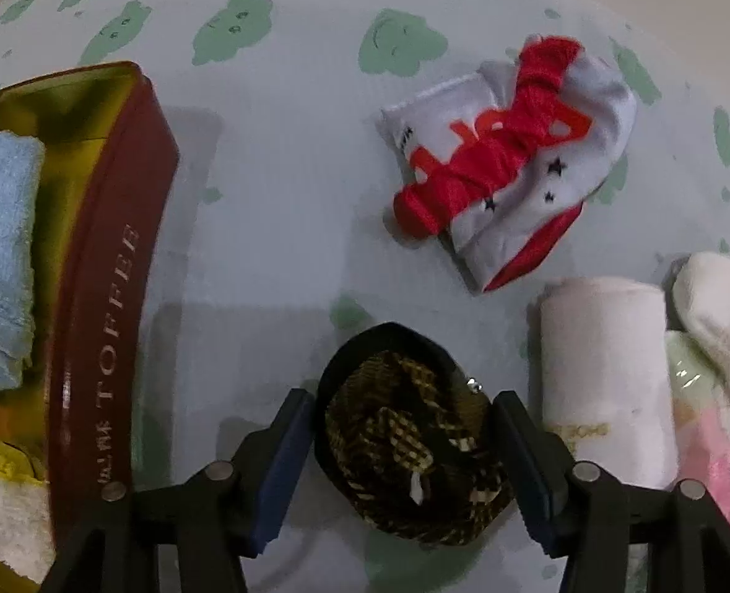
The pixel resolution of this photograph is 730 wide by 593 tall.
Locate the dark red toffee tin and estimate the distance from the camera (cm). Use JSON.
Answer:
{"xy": [112, 313], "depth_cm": 10.6}

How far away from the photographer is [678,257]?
0.162 m

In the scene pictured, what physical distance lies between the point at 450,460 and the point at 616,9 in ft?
1.202

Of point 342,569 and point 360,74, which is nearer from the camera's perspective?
point 342,569

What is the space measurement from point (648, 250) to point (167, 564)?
267 mm

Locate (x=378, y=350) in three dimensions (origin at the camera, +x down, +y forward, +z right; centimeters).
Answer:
(1.6, 11.5, 0.4)

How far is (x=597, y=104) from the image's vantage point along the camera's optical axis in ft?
0.397

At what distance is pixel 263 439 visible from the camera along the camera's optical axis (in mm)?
88

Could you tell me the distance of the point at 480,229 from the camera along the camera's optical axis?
13.2cm

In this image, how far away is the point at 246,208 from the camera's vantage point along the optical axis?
14.4 centimetres

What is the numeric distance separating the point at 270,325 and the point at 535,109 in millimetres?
136

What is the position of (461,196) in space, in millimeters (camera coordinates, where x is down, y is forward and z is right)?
(-34, 124, 33)

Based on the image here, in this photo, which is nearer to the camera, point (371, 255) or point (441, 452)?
point (441, 452)

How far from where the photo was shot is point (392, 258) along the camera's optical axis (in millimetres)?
143

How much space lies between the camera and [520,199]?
0.126m

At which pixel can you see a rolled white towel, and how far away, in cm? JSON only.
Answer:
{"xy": [604, 381], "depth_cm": 11.2}

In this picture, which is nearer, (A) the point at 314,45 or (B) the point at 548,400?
(B) the point at 548,400

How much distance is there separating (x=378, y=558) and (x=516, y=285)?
119mm

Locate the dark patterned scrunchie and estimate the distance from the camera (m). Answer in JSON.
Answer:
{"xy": [415, 455], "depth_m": 0.103}

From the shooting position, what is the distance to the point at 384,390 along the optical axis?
11.0 centimetres
